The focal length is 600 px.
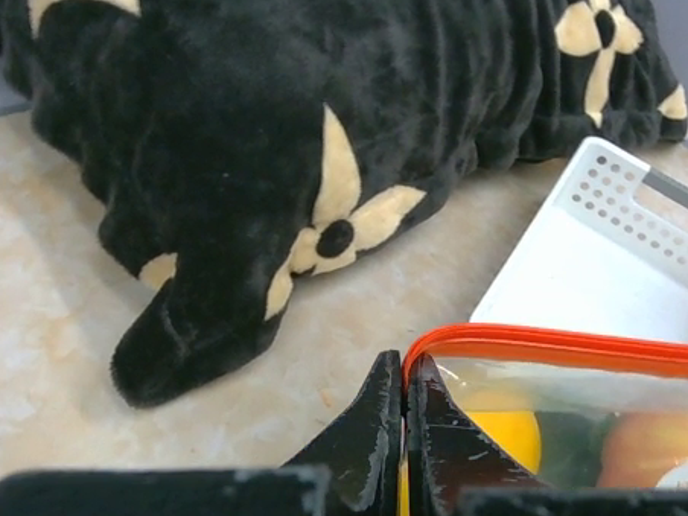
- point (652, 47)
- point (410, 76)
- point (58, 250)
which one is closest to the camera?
point (410, 76)

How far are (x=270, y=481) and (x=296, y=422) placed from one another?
1.209 ft

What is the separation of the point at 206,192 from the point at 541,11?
32.6cm

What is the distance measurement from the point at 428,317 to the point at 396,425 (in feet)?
1.23

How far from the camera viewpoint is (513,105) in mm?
500

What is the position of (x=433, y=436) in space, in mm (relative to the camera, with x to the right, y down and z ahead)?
(14, 28, 90)

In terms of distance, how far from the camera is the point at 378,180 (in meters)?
0.41

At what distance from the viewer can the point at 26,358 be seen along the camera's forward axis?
0.38 meters

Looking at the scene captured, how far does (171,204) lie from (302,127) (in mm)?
85

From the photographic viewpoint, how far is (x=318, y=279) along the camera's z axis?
0.47m

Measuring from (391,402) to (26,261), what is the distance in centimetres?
39.7

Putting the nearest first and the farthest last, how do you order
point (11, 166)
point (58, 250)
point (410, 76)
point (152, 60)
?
1. point (152, 60)
2. point (410, 76)
3. point (58, 250)
4. point (11, 166)

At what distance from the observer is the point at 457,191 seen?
578 mm

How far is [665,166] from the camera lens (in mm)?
696

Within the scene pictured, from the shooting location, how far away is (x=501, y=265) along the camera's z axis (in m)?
0.53

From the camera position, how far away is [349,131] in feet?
1.24

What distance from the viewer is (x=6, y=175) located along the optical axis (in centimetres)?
47.9

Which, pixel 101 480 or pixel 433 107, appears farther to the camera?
pixel 433 107

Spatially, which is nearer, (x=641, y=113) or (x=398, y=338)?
(x=398, y=338)

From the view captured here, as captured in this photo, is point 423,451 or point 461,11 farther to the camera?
point 461,11

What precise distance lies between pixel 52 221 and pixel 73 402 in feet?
0.50

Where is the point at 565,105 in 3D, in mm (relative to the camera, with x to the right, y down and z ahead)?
(207, -143, 546)

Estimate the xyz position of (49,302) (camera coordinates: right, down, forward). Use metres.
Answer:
(-0.195, 0.030, 0.413)
